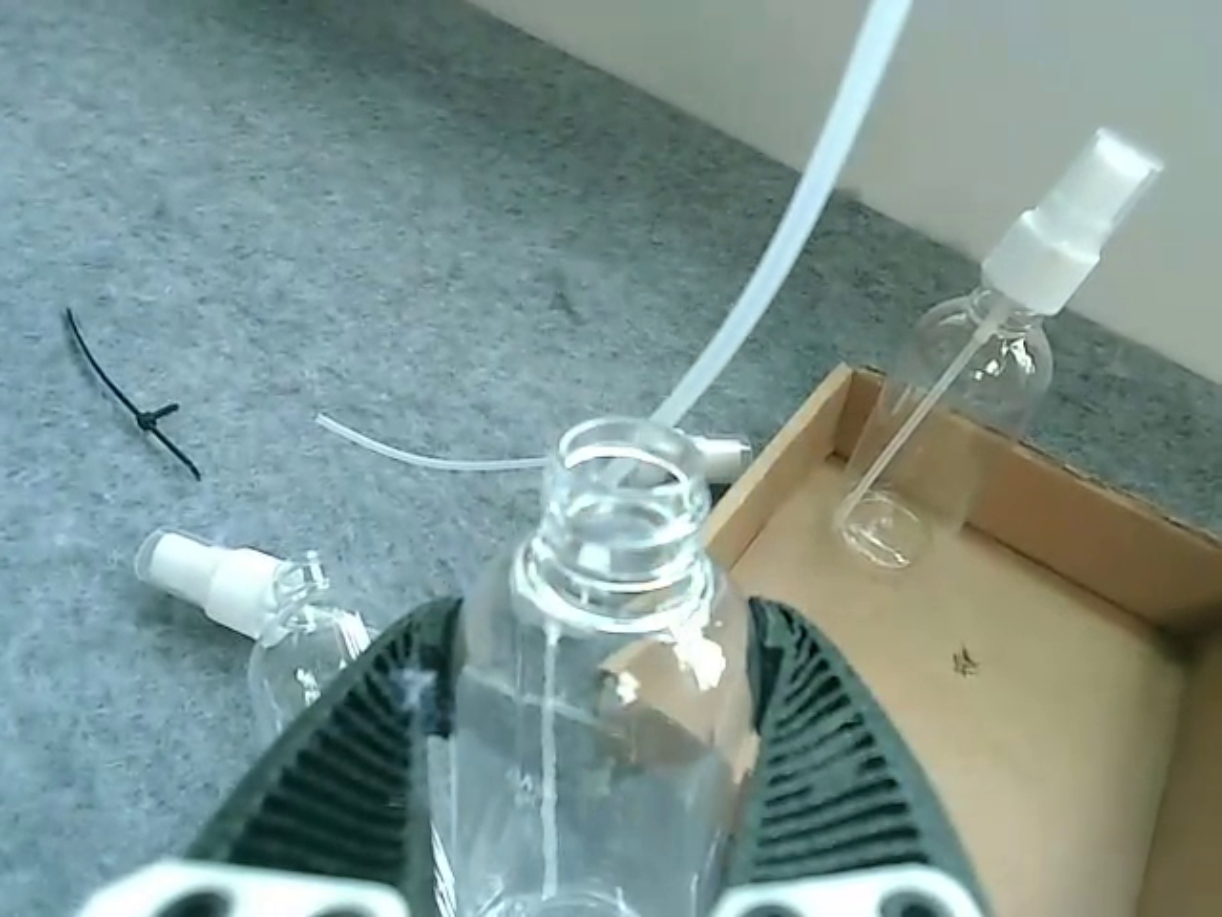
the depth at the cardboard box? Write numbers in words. Twenty-eight centimetres.
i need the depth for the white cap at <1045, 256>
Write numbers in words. Twenty-one centimetres.
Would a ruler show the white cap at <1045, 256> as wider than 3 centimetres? No.
